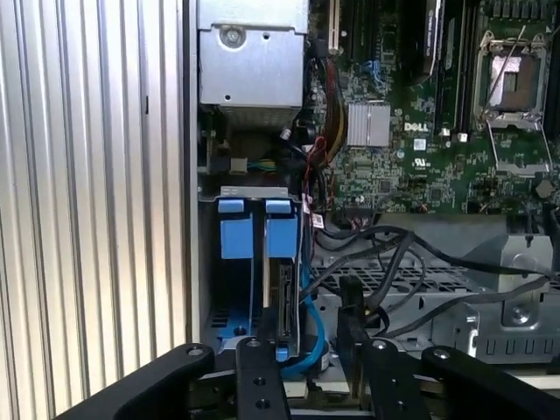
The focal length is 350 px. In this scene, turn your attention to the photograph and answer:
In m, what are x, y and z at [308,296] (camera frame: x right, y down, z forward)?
(0.024, 0.068, 0.289)

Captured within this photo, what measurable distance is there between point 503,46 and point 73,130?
18.00 inches

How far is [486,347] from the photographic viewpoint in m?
0.317

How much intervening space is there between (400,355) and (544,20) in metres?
0.430

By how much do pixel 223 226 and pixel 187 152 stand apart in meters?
0.052

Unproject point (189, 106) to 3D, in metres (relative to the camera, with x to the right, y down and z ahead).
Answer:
(-0.054, -0.065, 0.206)

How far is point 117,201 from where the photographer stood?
36.6cm

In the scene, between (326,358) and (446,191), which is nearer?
(326,358)

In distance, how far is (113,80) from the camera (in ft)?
1.153

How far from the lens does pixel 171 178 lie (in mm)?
369

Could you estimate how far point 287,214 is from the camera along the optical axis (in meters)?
0.232

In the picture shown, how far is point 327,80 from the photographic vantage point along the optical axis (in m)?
0.287

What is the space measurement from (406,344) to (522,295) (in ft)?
0.388

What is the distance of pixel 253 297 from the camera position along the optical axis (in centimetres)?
28.1

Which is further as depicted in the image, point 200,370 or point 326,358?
point 326,358

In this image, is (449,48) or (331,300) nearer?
(331,300)

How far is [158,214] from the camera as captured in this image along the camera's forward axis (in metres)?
0.372

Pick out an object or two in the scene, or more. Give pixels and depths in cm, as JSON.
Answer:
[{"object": "upright disk", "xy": [286, 319], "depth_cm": 24.5}]
